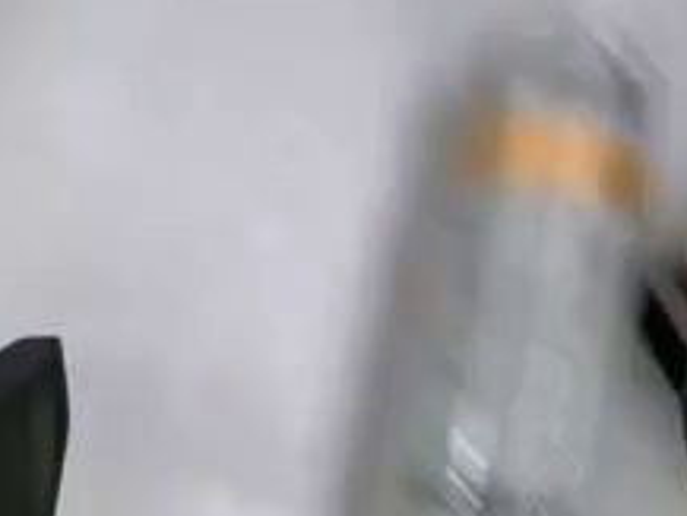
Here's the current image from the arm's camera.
Estimate the distance that separates pixel (489, 68) and pixel (178, 371). Use centimeters.
Answer: About 14.5 cm
Straight-line distance, pixel (207, 99) to pixel (191, 80)? Use centimeters.
Answer: About 0.8 cm
How much distance separates the camera from pixel (489, 68)? Use centimeters.
Answer: About 34.8 cm
